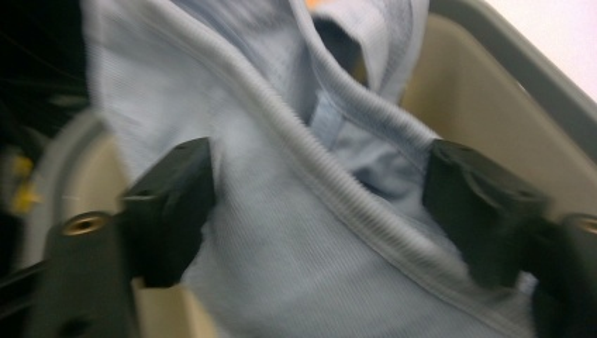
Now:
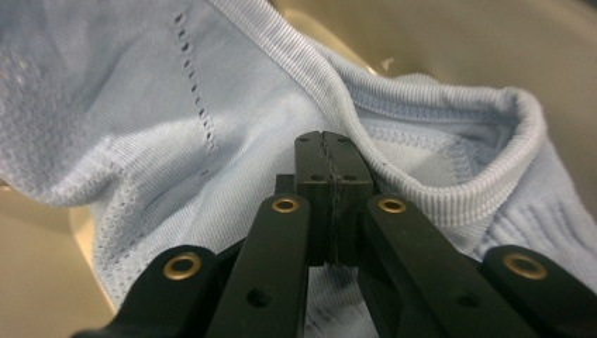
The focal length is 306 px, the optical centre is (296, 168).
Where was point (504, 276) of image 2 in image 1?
on the gripper
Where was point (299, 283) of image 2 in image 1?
on the gripper
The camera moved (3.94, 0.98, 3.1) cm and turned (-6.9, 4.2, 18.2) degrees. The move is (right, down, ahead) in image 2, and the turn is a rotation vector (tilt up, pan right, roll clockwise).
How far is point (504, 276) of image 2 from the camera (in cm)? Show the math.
Same point in image 1: it moves with the camera, so can't triangulate
Estimated depth ~ 5.7 cm
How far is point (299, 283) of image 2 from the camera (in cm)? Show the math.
Same point in image 1: it moves with the camera, so can't triangulate
Estimated depth ~ 5.3 cm
